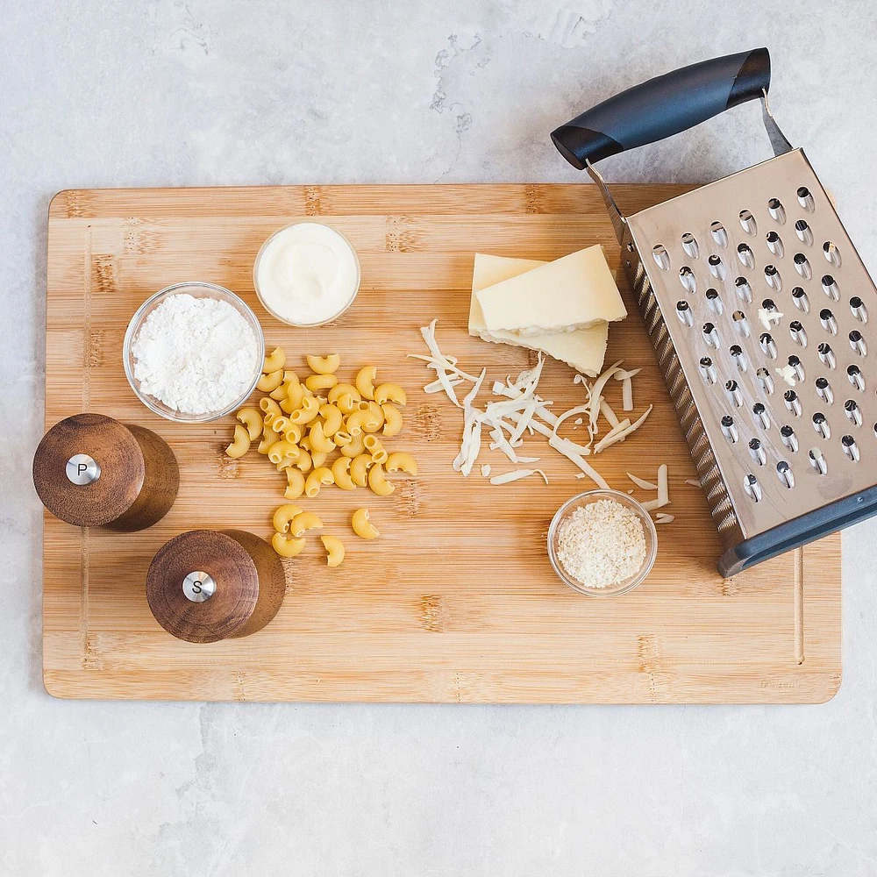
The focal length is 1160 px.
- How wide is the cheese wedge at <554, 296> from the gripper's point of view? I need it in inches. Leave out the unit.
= 1.6
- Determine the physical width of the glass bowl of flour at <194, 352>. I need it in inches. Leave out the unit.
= 3.1
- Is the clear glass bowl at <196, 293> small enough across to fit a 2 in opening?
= No.
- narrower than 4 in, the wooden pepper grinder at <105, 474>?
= Yes.
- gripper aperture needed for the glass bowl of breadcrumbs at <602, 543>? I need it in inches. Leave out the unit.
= 2.4
